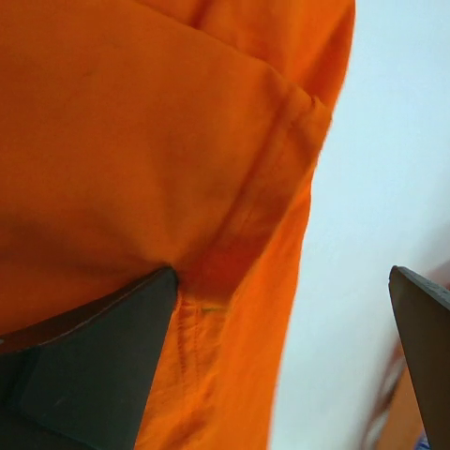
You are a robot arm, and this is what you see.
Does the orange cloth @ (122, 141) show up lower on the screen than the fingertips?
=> No.
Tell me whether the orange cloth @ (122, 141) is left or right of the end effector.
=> Left, no doubt.
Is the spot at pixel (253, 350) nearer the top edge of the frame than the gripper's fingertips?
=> No.
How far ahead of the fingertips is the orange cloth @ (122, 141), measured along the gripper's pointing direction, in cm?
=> Around 1.1 cm to go.
